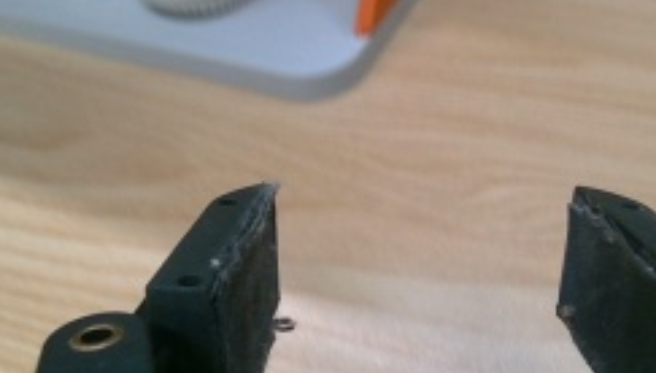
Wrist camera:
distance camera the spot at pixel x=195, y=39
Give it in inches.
Approx. 9.6 inches.
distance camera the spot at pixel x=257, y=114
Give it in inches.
Approx. 8.7 inches.
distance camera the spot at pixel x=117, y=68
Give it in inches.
Approx. 10.0 inches.
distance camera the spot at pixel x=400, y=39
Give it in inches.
Approx. 9.6 inches.
